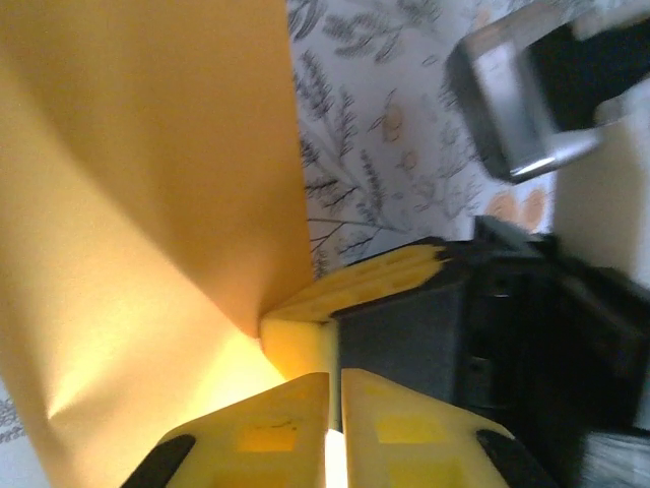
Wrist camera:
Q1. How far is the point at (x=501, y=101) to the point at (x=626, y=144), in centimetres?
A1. 3.0 cm

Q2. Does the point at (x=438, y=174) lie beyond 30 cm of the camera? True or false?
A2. false

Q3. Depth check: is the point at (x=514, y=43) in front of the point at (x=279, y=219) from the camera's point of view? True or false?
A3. true

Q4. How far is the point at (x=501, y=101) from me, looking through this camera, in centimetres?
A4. 9.9 cm

